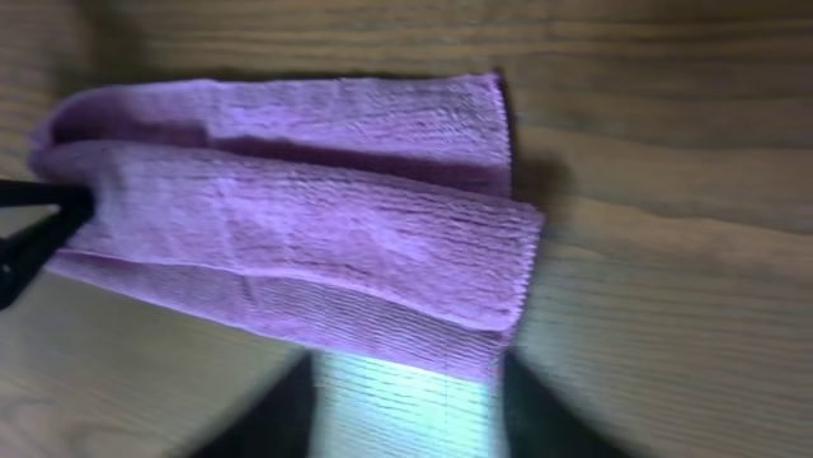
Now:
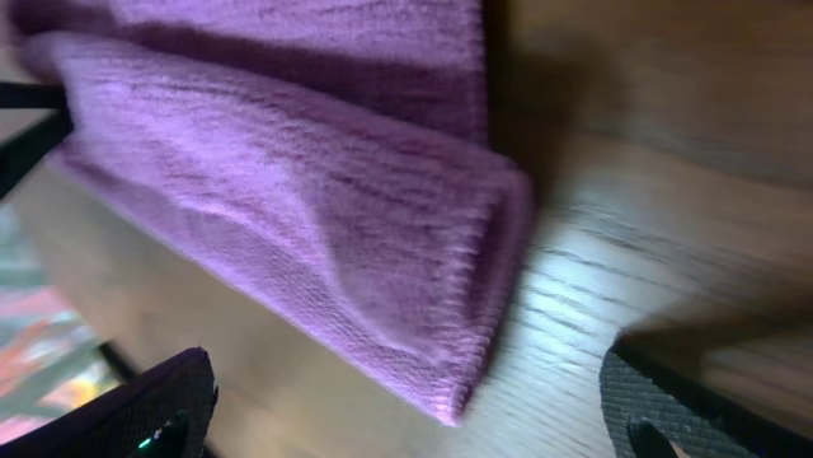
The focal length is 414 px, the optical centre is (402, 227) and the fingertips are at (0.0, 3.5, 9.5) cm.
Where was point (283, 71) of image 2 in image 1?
[390, 171]
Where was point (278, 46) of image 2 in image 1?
[382, 155]
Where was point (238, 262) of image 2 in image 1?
[297, 313]
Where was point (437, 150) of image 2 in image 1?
[509, 204]
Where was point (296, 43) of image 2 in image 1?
[397, 154]
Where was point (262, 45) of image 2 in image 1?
[368, 155]
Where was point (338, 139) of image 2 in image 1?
[451, 201]
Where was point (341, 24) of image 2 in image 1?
[432, 145]
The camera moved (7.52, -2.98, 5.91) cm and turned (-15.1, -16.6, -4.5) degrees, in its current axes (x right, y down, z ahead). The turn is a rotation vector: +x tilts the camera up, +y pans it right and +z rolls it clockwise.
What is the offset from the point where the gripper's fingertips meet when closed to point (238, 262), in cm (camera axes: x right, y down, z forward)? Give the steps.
Match in image 1: (297, 313)
Lens distortion: small
Corrected for the turn = (297, 313) rotated by (15.1, 16.6, 4.5) degrees = (419, 198)
Parallax in x = 419 − 238 = 181 px
Pixels from centre = 419 − 402 = 17 px
Depth = (focal length × move right − pixels from centre × move ahead) / parallax = (414 × 7.52 − 17 × 5.91) / 181 = (3113.28 − 100.47) / 181 = 3012.81 / 181 = 16.6 cm
Right of the camera = (x − centre x) × depth / focal length = (238 − 402) × 16.6 / 414 = -6.6 cm
Down from the camera = (y − centre y) × depth / focal length = (262 − 227) × 16.6 / 414 = 1.4 cm
From the fingertips = (right, down, depth) − fingertips = (-6.6, 1.4, 16.6) − (0.0, 3.5, 9.5) = (-6.6, -2.1, 7.1) cm
Between the fingers? no
